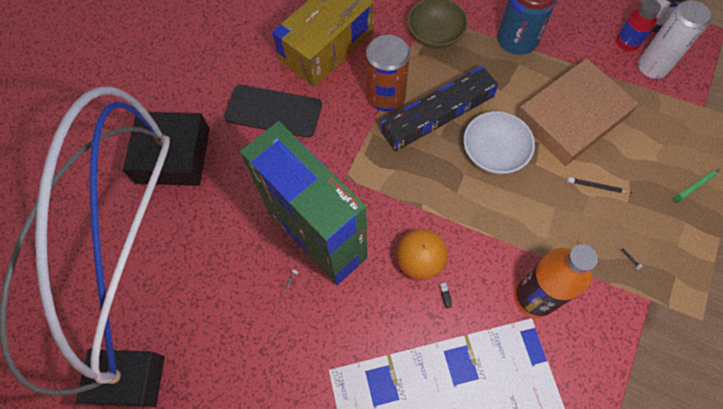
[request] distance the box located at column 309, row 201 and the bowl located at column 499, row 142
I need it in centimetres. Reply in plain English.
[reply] The segment joining the box located at column 309, row 201 and the bowl located at column 499, row 142 has a length of 39.4 cm.
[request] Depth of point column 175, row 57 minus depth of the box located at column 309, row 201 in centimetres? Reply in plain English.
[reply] Relative to the box located at column 309, row 201, point column 175, row 57 is further back by 33.7 cm.
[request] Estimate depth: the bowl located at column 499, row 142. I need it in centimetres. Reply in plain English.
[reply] In camera coordinates, the bowl located at column 499, row 142 has a depth of 88.0 cm.
